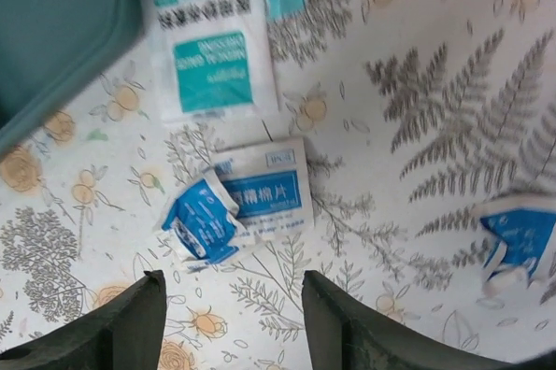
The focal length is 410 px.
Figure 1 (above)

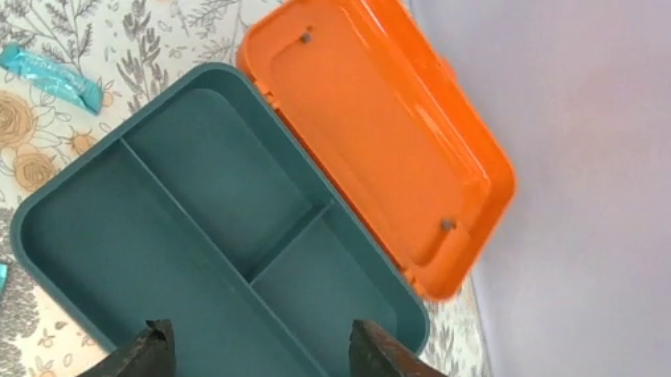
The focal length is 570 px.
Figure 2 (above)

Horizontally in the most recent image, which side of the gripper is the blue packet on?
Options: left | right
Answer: left
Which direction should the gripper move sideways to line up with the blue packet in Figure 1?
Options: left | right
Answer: right
